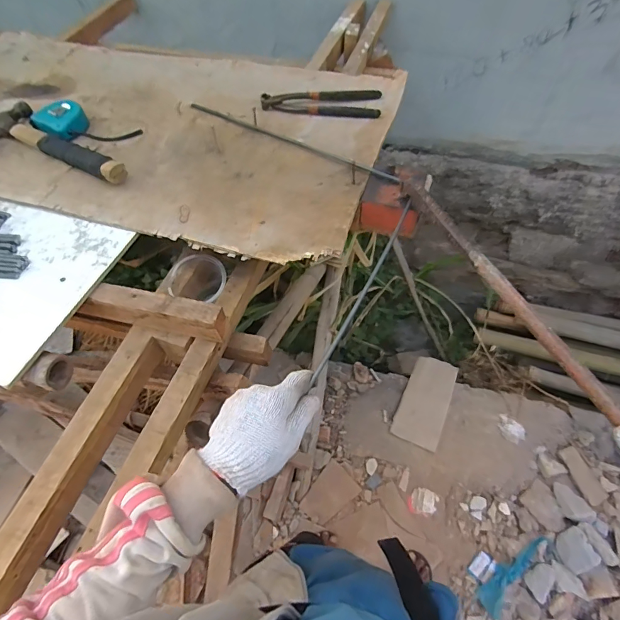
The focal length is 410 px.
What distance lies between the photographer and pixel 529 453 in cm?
134.4

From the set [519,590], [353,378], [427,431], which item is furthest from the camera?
[353,378]

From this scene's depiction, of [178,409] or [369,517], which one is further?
[369,517]

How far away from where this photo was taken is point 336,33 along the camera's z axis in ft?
3.537

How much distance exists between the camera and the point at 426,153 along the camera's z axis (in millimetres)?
1530

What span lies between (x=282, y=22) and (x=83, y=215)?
3.422ft

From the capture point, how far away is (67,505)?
0.513m

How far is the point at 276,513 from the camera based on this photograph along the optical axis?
1281mm

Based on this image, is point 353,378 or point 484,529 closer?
point 484,529

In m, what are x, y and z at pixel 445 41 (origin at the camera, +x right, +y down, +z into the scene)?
(0.412, -0.815, 1.238)

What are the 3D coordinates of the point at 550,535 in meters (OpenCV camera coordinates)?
(0.715, 0.670, 1.211)

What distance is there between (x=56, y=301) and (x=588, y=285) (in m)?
1.844

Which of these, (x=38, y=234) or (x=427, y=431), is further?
(x=427, y=431)

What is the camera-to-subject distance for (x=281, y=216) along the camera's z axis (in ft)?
2.086

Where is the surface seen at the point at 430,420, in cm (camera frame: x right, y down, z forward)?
(42.6, 39.0, 144.0)

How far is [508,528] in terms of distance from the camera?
1254 mm

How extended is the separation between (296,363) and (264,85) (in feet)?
3.258

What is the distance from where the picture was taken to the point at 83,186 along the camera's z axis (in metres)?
0.685

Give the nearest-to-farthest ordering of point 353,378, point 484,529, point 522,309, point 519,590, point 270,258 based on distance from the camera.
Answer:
point 522,309 < point 270,258 < point 519,590 < point 484,529 < point 353,378

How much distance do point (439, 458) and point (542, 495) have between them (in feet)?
1.038

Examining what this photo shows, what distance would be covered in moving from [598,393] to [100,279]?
66.1cm

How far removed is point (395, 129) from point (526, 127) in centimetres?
43.6

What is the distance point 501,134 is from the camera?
1422mm
